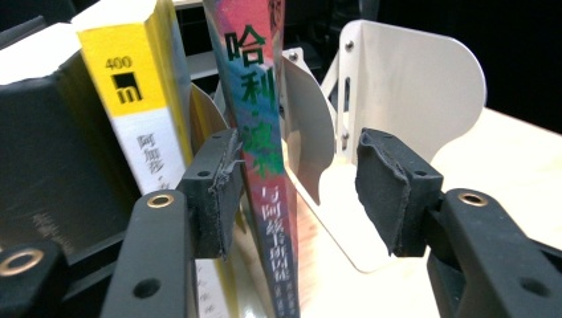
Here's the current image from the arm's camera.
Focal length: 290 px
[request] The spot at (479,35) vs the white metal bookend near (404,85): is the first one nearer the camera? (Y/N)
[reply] N.
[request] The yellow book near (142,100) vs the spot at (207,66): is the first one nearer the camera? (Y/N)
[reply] Y.
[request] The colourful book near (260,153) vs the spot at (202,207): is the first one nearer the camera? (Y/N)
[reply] N.
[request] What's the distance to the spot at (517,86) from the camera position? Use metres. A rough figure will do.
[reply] Depth: 0.97 m.
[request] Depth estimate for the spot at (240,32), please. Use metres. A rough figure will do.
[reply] About 0.08 m from the camera.
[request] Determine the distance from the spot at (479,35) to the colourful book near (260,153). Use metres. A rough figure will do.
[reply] Somewhere around 1.27 m.
